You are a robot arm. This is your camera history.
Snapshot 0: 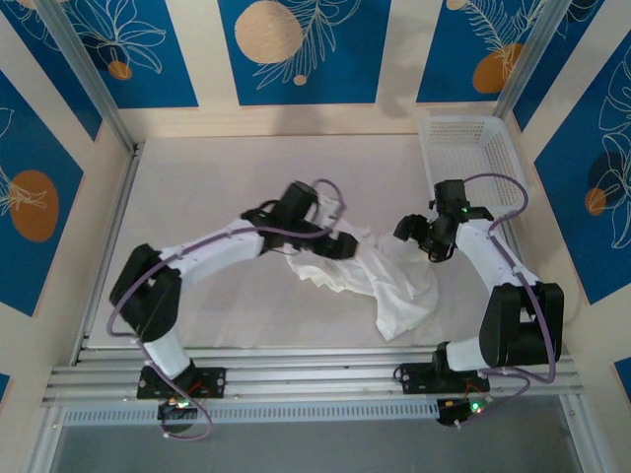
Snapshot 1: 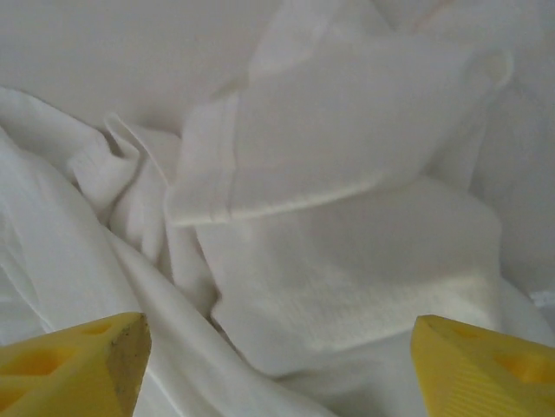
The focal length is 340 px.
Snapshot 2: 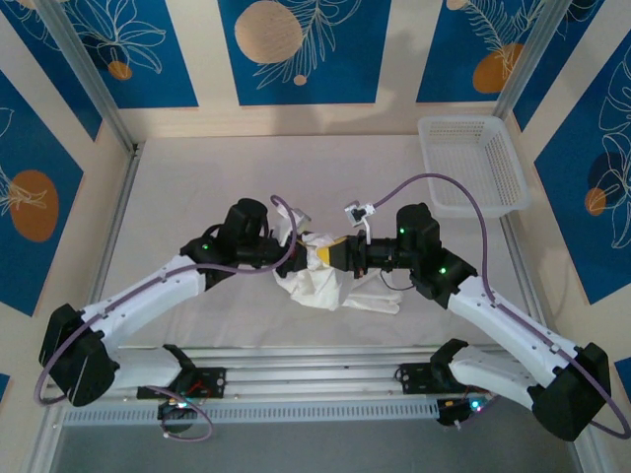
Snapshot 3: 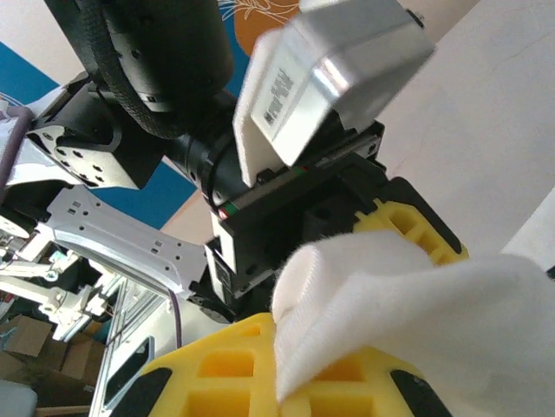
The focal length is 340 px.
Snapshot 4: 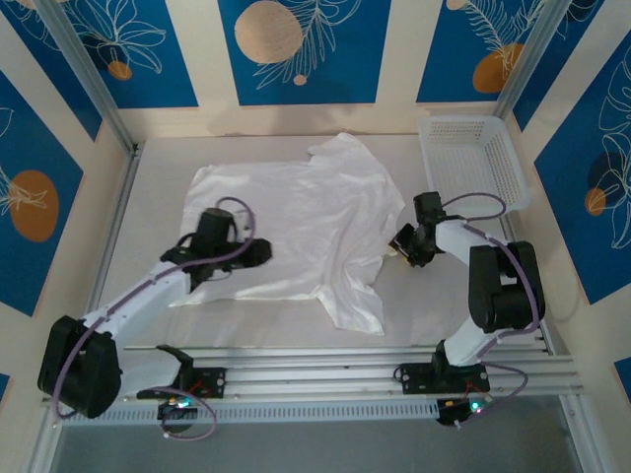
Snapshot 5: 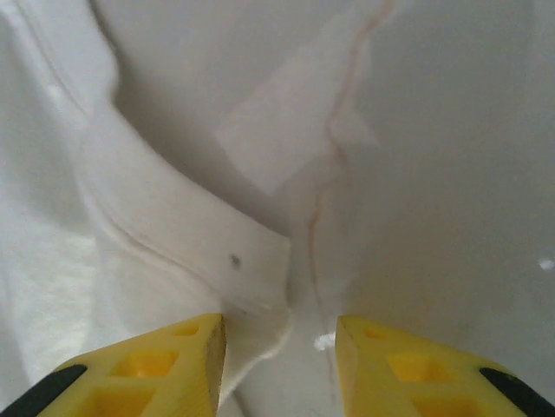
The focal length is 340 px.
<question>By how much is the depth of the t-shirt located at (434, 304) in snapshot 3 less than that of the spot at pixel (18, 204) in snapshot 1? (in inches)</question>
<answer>5.2 in</answer>
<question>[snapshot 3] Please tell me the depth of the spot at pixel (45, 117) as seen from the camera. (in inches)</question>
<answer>8.6 in</answer>
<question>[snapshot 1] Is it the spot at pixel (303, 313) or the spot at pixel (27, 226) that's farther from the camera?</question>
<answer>the spot at pixel (27, 226)</answer>
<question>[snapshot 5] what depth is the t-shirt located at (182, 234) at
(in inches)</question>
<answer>4.0 in</answer>
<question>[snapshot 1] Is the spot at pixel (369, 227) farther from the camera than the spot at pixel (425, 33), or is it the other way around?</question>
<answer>the spot at pixel (425, 33)</answer>
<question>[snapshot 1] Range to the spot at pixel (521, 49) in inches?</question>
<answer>5.1 in</answer>
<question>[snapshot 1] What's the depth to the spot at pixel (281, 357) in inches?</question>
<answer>5.4 in</answer>
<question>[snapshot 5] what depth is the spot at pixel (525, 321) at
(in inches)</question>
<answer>3.0 in</answer>
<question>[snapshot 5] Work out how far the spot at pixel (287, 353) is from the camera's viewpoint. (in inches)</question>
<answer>4.2 in</answer>
